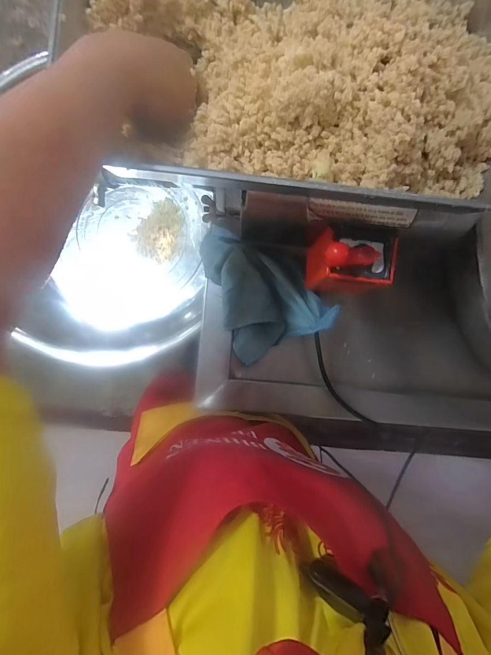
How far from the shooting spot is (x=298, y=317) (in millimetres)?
474

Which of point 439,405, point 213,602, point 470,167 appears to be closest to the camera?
point 213,602

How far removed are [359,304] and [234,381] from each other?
375 millimetres

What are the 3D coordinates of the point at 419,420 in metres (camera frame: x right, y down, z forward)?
(0.351, 0.188, 0.636)

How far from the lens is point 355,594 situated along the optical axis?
191mm

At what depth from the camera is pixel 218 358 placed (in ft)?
1.656

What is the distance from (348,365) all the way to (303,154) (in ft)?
1.926

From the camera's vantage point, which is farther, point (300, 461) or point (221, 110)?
point (300, 461)

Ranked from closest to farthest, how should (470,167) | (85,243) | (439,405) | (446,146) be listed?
(446,146), (470,167), (439,405), (85,243)

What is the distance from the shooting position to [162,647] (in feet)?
0.468

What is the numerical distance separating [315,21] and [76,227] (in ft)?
2.546

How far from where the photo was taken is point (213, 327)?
1.654ft

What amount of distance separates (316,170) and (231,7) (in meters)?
0.179

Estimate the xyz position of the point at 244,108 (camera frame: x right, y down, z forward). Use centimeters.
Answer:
(-0.1, -17.6, 25.4)

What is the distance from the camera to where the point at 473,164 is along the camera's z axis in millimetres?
297

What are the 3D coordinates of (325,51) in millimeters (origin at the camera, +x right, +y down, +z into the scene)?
(59, -203, 233)

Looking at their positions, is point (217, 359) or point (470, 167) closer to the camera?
point (470, 167)

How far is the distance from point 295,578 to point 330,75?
336 mm

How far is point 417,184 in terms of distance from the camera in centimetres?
28.0

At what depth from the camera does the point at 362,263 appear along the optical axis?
1.118 feet

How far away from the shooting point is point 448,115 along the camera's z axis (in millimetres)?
258

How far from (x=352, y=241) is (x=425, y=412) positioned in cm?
44.7

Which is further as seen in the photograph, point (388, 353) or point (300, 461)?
point (388, 353)
